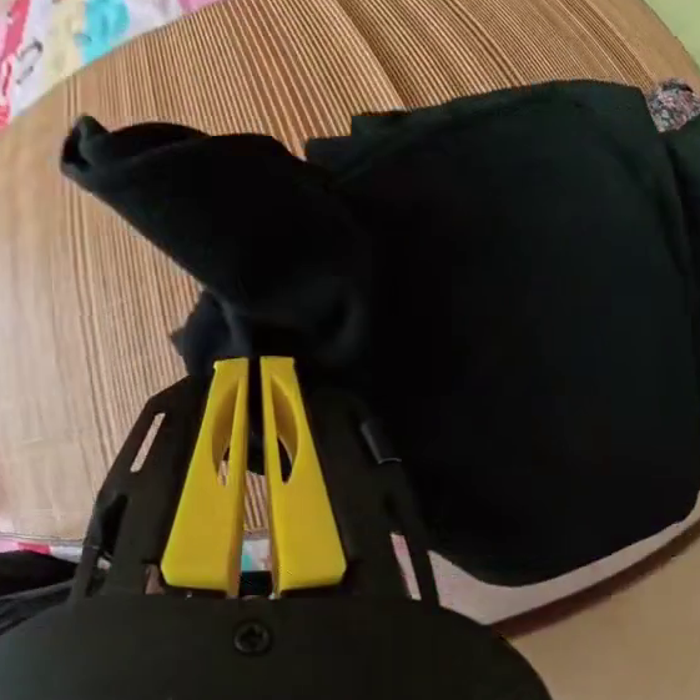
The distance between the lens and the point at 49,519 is 36.7 cm.
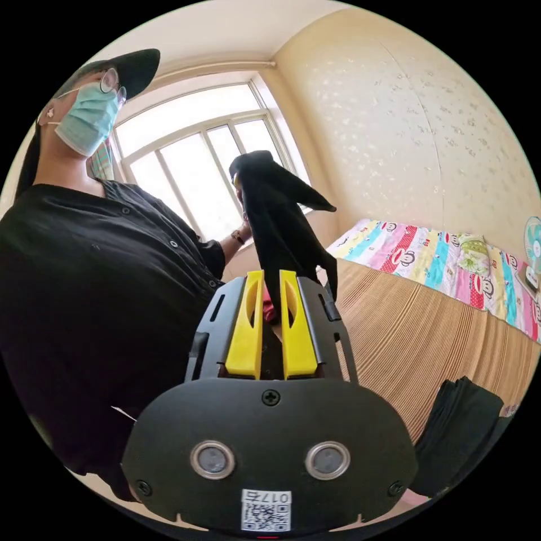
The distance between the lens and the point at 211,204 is 155.9 cm.
